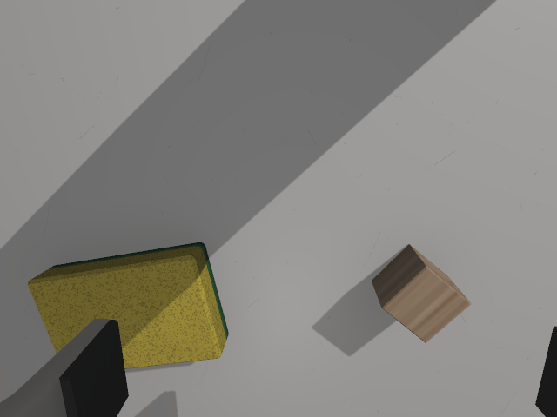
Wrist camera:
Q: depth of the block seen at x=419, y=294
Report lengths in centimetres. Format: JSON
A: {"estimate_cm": 19.1}
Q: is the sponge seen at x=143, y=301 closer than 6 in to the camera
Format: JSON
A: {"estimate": false}
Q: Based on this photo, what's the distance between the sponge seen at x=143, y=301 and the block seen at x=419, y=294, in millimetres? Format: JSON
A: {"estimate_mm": 164}
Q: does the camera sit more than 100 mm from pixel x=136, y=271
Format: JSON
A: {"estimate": true}
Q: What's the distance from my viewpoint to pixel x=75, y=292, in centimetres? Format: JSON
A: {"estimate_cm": 21.9}
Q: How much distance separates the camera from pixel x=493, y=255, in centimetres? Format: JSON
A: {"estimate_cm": 21.8}
